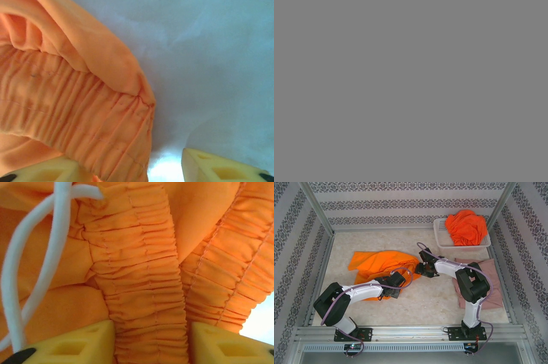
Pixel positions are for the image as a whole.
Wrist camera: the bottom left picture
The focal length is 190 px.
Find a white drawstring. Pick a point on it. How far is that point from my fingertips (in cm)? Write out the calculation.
Where the fingertips would meet: pixel (152, 330), depth ≈ 9.4 cm
White drawstring: pixel (53, 240), depth ≈ 7.5 cm
Ahead = object depth - fingertip depth = 7.5 - 9.4 = -1.9 cm
Right of the fingertips ≈ -4.0 cm
Down from the fingertips ≈ -4.3 cm
Total distance = sqrt(ahead^2 + right^2 + down^2) = sqrt((-1.9)^2 + (-4.0)^2 + (-4.3)^2) = 6.2 cm
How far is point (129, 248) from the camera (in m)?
0.081
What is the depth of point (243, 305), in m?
0.086
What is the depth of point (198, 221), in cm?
8.7
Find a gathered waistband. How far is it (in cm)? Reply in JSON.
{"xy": [144, 288], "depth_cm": 8.4}
